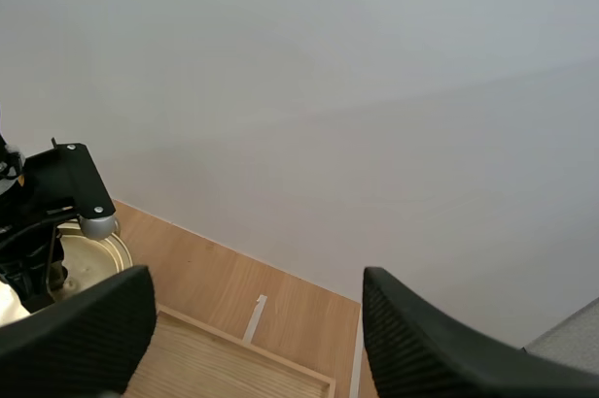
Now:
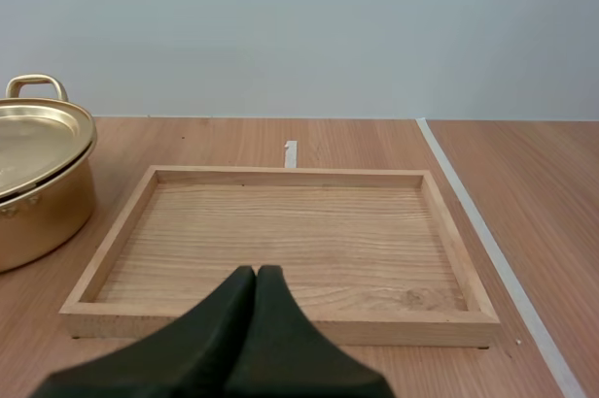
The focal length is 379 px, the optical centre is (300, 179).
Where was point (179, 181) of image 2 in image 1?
[172, 320]
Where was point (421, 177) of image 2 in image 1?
[328, 384]
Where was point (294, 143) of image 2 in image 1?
[264, 298]
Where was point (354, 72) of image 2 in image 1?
[328, 263]
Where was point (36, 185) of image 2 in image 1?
hidden
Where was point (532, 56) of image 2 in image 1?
[455, 306]
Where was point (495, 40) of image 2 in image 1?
[433, 287]
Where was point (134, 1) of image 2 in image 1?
[191, 166]
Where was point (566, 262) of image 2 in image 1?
out of view
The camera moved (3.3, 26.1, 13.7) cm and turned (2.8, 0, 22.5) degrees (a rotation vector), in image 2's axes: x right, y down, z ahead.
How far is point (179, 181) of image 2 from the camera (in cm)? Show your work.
Match in image 1: (172, 320)
Lens distortion: small
With the camera's turn undone = (172, 320) rotated by (-2.8, 0, -22.5) degrees = (238, 381)
Shift in y = 381 - 181 = 200 px
Pixels from centre = 381 - 179 = 202 px
Depth = (focal length * move down - pixels from centre * move ahead) / shift = (379 * 26.1 - 202 * 13.7) / 200 = (9891.9 - 2767.4) / 200 = 7124.5 / 200 = 35.6 cm
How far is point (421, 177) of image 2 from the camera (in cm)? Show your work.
Match in image 1: (328, 384)
Lens distortion: small
With the camera's turn undone = (328, 384) rotated by (-2.8, 0, -22.5) degrees = (411, 381)
Shift in y = 381 - 177 = 204 px
Pixels from centre = 381 - 179 = 202 px
Depth = (focal length * move down - pixels from centre * move ahead) / shift = (379 * 26.1 - 202 * 13.7) / 204 = (9891.9 - 2767.4) / 204 = 7124.5 / 204 = 34.9 cm
